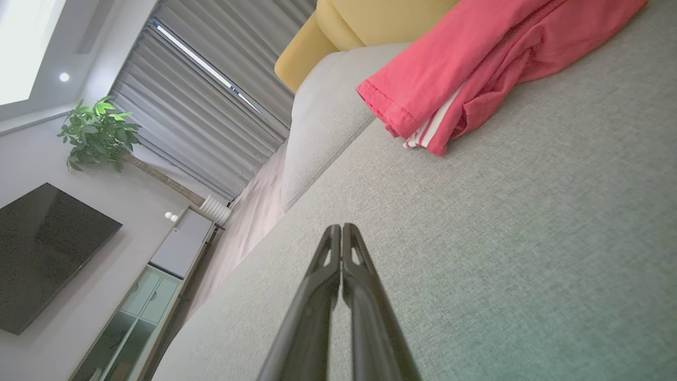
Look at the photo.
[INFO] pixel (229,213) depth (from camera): 135in
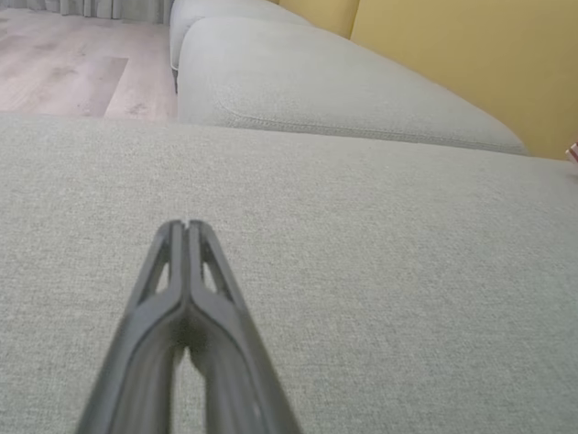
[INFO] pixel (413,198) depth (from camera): 15in
